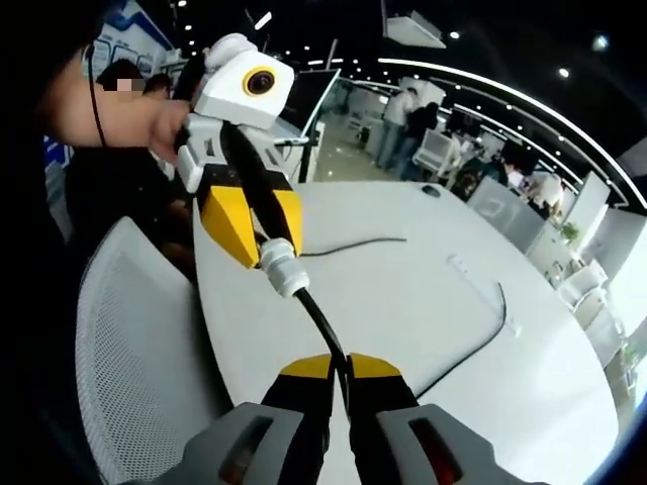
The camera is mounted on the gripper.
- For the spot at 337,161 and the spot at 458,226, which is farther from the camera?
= spot at 337,161
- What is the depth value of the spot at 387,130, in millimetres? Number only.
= 3129
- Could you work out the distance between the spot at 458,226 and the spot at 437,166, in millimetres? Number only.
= 2228
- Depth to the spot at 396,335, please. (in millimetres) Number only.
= 331
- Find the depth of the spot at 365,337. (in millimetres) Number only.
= 318
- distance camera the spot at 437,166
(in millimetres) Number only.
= 2472
